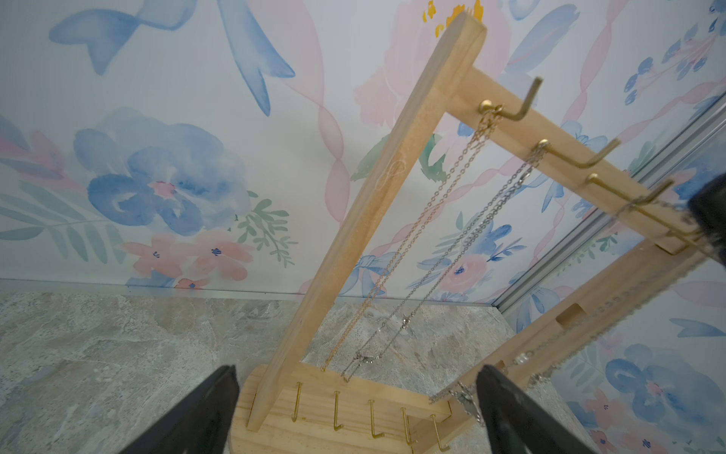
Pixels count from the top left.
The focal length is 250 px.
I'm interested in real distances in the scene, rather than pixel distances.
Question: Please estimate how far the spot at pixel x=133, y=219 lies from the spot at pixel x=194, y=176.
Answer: about 3 inches

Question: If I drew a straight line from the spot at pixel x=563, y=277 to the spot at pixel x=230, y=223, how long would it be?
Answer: about 30 inches

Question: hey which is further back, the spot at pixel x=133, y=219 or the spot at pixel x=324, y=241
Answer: the spot at pixel x=324, y=241

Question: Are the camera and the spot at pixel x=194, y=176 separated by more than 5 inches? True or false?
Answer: true

